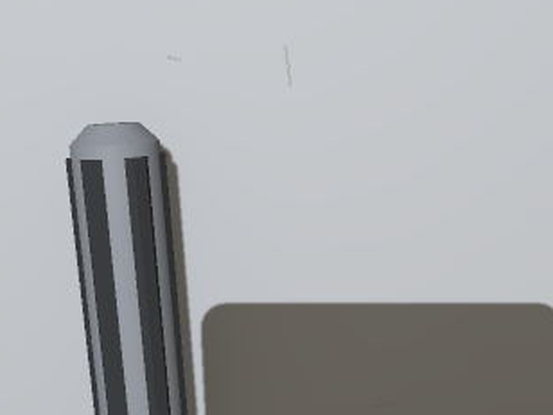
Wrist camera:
[request] From where this photo was taken, how far away is point (367, 403)?
[reply] I'd say 13.5 cm.
[request] Based on this photo, what's the distance between point (51, 329) and the screwdriver near (133, 335)?
[reply] Around 2.3 cm, point to point.
[request] How far into the scene is point (51, 329), counting from the camera?
[reply] About 13.3 cm.
[request] depth from camera for the screwdriver near (133, 335)
[reply] Looks like 11.8 cm.
[request] Please estimate how far point (367, 403) lies from point (374, 196).
[reply] Just about 3.8 cm.
[request] what is distance of point (255, 318) to the camera
[reply] 13.3 cm from the camera.
[request] depth of point (374, 196)
[reply] About 13.0 cm.
[request] what is distance of point (399, 414) to the camera
[reply] Depth: 13.6 cm.
